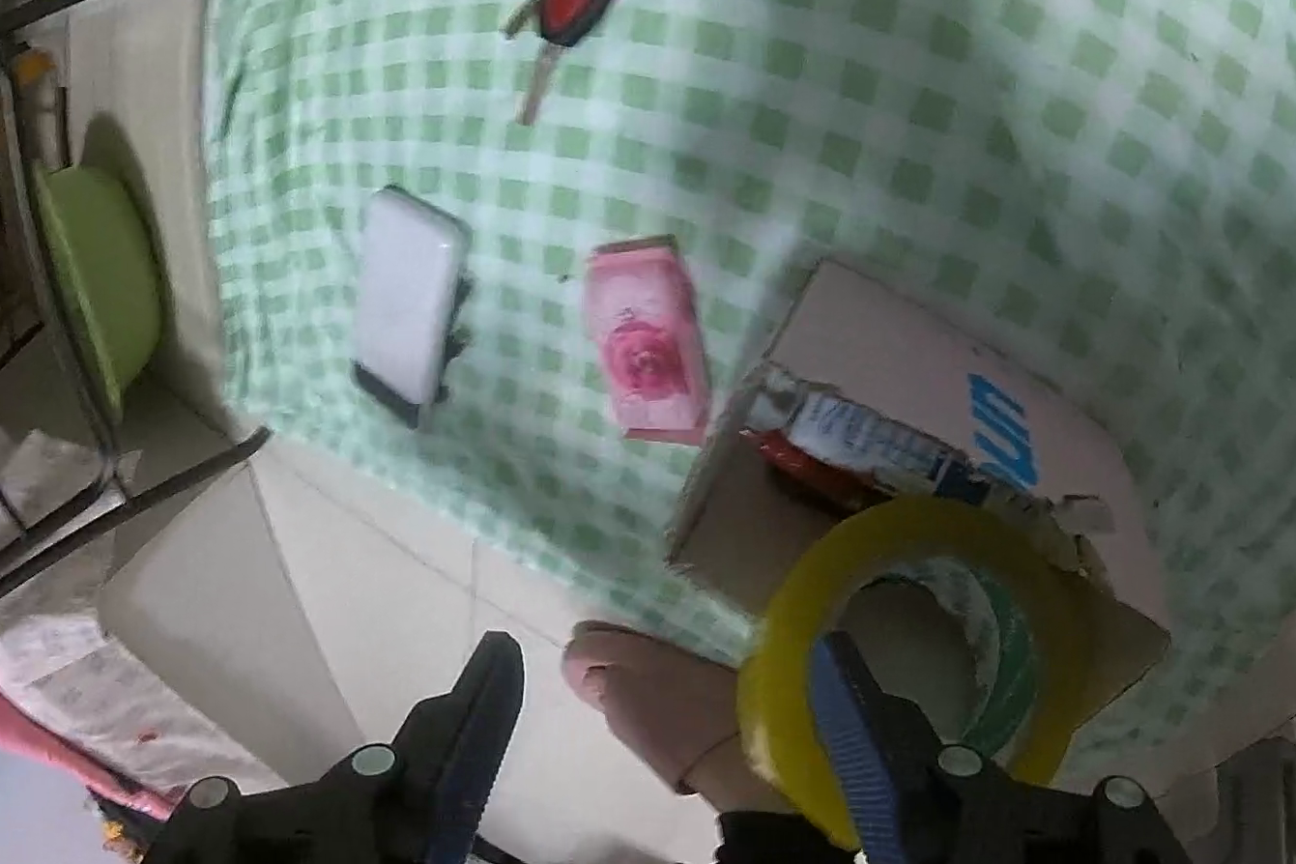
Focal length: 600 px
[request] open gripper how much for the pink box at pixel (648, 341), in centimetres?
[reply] 4.6
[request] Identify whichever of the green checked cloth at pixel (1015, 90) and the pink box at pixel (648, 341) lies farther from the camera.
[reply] pink box
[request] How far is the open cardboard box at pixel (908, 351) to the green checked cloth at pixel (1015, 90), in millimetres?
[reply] 100
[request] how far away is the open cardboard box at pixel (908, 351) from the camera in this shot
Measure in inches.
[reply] 6.6
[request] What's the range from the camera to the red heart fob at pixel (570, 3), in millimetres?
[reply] 166
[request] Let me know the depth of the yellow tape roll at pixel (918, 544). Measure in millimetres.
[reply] 163
